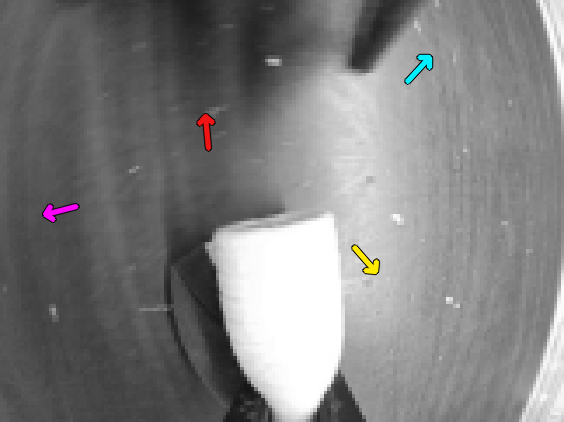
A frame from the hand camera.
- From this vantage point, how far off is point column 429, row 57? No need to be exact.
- Roughly 11 centimeters.
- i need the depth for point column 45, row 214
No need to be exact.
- The camera is 8 centimeters from point column 45, row 214.
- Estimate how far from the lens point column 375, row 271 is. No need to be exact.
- 11 centimeters or so.
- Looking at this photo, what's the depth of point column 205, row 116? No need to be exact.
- About 9 centimeters.
